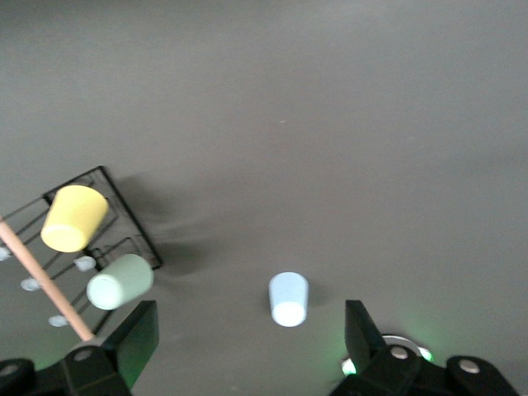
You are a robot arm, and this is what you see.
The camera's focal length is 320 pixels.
Lengthwise, the yellow cup comes in at around 110mm.
Relative to the camera, the yellow cup sits at a depth of 482mm.
